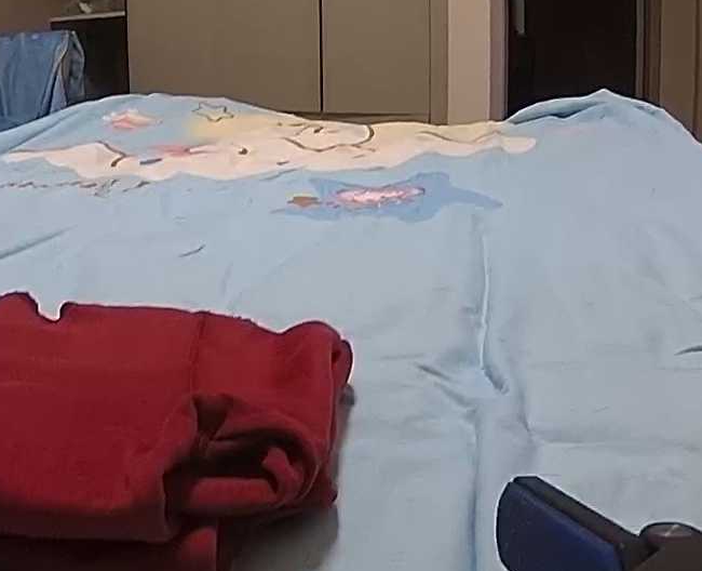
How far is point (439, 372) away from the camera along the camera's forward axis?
19.98 inches

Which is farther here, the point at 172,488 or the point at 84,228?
the point at 84,228

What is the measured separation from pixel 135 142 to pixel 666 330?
1268 millimetres

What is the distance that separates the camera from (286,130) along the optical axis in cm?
168.0

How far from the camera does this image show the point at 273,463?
1.036ft

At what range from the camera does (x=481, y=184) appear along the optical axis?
1058 millimetres

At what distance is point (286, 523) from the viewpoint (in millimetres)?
344

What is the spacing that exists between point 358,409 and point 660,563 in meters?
0.37

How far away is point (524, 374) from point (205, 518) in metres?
0.26

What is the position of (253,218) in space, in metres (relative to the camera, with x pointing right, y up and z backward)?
(-0.112, 0.077, -0.917)

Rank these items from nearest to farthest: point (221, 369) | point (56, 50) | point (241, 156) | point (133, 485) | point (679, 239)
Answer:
point (133, 485)
point (221, 369)
point (679, 239)
point (241, 156)
point (56, 50)

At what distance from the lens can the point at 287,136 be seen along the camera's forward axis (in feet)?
5.19

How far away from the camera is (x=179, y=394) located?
0.38 meters

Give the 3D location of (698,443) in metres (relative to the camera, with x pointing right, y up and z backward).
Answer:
(0.194, -0.086, -0.407)

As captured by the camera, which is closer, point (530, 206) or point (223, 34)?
point (530, 206)

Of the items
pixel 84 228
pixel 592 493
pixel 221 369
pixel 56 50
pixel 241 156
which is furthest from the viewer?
pixel 56 50

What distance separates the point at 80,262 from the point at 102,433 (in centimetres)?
45.4

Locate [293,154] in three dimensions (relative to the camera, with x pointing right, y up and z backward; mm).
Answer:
(-100, 231, -1399)

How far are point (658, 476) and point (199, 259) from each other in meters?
0.50

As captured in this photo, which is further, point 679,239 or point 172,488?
point 679,239

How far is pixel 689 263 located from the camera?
699 millimetres

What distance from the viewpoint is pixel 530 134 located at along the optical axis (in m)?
1.50

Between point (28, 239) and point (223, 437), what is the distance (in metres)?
0.56
